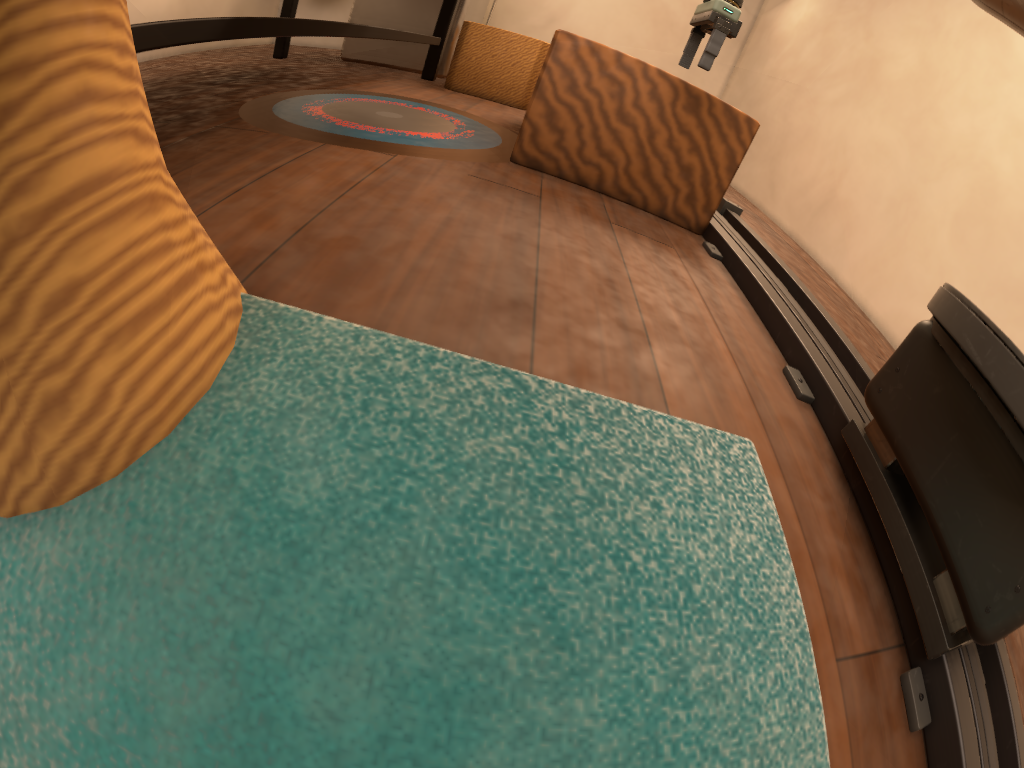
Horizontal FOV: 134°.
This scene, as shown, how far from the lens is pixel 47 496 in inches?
4.79

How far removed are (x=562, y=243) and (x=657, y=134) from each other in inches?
16.57

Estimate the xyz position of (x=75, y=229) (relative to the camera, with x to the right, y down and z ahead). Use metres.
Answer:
(-0.195, -0.069, 0.117)

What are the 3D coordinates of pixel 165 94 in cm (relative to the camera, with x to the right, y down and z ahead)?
(-97.0, -81.0, 75.9)

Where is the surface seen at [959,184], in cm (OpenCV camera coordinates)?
(139.5, -62.2, 74.4)

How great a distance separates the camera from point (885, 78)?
100.8 centimetres

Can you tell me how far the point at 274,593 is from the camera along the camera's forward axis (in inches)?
6.01

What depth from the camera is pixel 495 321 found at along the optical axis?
0.39m

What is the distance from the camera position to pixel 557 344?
391 millimetres

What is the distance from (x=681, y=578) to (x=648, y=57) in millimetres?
3376

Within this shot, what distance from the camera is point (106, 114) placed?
0.370 feet

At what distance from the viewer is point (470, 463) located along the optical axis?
23.7 cm

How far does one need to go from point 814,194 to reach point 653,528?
2.00 metres

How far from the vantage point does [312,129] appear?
2.243ft

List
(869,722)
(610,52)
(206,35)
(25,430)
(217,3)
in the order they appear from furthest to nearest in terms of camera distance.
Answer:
1. (217,3)
2. (610,52)
3. (206,35)
4. (869,722)
5. (25,430)

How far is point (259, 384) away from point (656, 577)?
0.25 m

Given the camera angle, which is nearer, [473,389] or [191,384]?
[191,384]

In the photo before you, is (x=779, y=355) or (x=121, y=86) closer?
(x=121, y=86)

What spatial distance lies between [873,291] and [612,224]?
3.787ft

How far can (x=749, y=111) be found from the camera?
2104 millimetres

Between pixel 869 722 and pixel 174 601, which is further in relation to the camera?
pixel 869 722

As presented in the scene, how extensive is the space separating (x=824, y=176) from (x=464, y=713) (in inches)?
85.15

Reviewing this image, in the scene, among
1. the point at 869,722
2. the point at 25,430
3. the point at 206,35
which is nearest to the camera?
the point at 25,430
